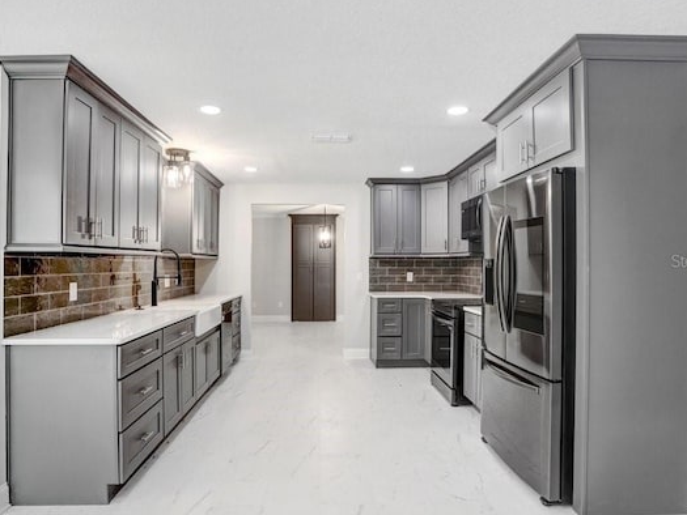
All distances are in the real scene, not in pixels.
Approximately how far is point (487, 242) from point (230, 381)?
3.10m

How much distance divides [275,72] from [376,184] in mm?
3393

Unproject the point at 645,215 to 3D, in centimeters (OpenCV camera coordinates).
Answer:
(150, -21, 224)

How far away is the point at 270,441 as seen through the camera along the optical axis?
10.3 feet

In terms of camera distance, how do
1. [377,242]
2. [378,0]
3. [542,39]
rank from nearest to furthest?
[378,0], [542,39], [377,242]

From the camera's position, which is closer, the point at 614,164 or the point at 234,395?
the point at 614,164

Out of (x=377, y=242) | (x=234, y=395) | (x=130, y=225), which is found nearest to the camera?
(x=130, y=225)

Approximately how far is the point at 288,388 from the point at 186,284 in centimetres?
202

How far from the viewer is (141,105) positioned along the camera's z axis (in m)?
2.98

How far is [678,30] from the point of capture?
211cm

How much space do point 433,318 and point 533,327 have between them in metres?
2.14

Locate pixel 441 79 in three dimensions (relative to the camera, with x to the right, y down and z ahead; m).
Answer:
(0.57, -1.04, 2.60)

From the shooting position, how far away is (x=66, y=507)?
2240mm

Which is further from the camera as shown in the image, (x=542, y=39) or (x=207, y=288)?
(x=207, y=288)

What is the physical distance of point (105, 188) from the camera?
2.78 meters

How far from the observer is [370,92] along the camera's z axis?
2.77 m

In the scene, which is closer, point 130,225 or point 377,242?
point 130,225

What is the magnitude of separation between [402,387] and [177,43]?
370 cm

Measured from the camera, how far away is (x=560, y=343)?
7.56 ft

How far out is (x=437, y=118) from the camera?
10.8 feet

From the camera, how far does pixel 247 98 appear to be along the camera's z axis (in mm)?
2851

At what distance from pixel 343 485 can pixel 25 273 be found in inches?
87.4

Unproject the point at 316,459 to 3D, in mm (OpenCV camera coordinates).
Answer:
(-182, 1321, 2861)
